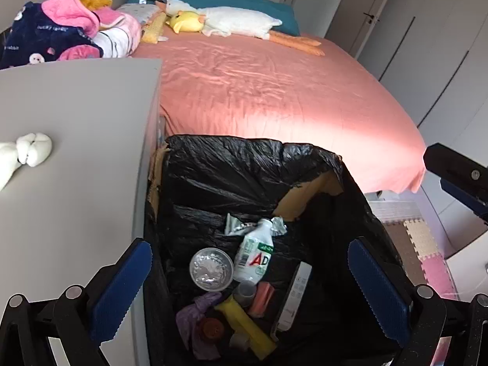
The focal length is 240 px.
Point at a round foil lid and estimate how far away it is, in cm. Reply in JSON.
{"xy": [211, 269], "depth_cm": 42.1}
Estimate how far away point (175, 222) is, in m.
0.425
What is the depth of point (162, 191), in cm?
37.9
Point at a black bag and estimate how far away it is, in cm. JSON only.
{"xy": [235, 152], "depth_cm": 39.9}
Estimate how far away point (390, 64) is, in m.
2.024
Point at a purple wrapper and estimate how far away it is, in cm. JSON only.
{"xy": [196, 321], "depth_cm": 35.4}
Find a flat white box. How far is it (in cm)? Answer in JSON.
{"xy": [295, 294], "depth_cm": 41.9}
